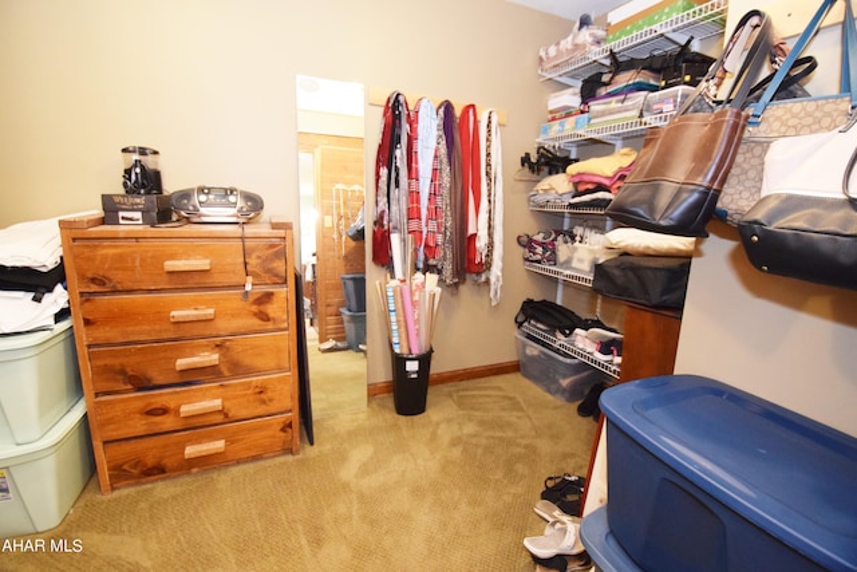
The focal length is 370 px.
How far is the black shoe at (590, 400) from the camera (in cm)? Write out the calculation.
Edges: (597, 383), (587, 417)
True size across the line of sight ~ 21.5 cm
Size in the image = sqrt((597 - 587)**2 + (417 - 383)**2) = 35 px
Depth = focal length * true size / size in the image = 370 * 21.5 / 35 = 227.3 cm
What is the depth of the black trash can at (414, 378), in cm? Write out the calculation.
Edges: (412, 355), (414, 416)
True size across the line of sight ~ 34.8 cm
Size in the image = sqrt((414 - 412)**2 + (416 - 355)**2) = 61 px
Depth = focal length * true size / size in the image = 370 * 34.8 / 61 = 211.1 cm
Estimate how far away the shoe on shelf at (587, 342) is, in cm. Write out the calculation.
Edges: (573, 340), (598, 340)
True size across the line of sight ~ 13.9 cm
Size in the image = 598 - 573 = 25 px
Depth = focal length * true size / size in the image = 370 * 13.9 / 25 = 205.7 cm
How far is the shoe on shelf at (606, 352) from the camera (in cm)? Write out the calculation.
Edges: (594, 351), (621, 351)
True size across the line of sight ~ 14.5 cm
Size in the image = 621 - 594 = 27 px
Depth = focal length * true size / size in the image = 370 * 14.5 / 27 = 198.7 cm
